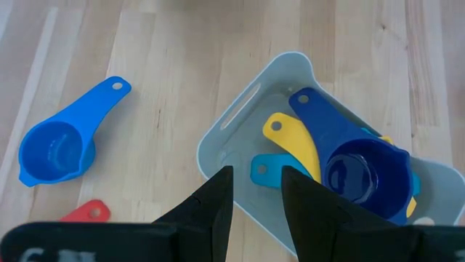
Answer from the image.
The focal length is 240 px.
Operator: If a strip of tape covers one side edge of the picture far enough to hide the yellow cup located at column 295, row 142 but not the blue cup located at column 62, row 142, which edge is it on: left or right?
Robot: right
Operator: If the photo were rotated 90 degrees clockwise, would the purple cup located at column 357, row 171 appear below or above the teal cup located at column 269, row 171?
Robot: below
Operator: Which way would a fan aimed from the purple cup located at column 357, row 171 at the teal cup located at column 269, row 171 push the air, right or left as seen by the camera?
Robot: left
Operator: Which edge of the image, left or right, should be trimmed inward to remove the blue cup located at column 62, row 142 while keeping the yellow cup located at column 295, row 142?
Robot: left
